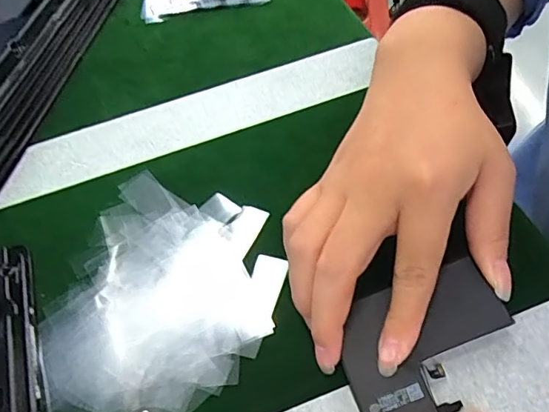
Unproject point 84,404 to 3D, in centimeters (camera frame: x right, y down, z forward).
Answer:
(-8.9, 9.3, 23.5)

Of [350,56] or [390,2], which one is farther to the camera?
[390,2]

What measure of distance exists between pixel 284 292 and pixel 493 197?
111 mm

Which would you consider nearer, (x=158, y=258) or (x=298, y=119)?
(x=158, y=258)

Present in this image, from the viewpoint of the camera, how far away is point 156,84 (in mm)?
378

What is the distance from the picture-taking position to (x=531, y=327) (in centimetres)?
22.0

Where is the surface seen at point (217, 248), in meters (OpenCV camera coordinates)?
(-0.031, 0.024, 0.278)

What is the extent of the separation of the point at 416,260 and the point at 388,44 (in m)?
0.123

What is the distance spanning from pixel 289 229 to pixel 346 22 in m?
0.232

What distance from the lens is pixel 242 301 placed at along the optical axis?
25.6cm

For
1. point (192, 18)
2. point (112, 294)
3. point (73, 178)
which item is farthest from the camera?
point (192, 18)

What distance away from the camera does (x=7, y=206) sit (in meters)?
0.326

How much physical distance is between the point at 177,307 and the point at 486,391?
154mm

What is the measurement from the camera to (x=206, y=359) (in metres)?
0.240

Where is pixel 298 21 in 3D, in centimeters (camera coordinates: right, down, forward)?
(2.1, -15.1, 41.3)

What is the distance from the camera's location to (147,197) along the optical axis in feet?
1.016

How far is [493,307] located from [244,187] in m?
0.157

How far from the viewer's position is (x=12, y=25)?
371 millimetres

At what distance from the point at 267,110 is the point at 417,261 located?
0.571ft

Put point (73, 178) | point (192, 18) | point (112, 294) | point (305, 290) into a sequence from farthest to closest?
point (192, 18), point (73, 178), point (112, 294), point (305, 290)

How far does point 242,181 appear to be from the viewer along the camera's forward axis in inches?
12.12

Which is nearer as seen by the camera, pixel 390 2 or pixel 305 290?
pixel 305 290

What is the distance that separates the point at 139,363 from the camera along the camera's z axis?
24.2 centimetres
